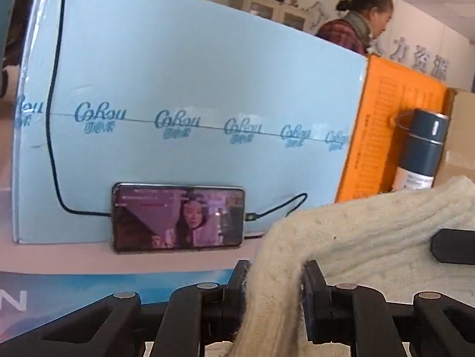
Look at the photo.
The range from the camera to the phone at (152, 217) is 0.401 m.
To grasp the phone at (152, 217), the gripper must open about 0.074 m.
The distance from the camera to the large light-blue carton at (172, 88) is 0.390 m.
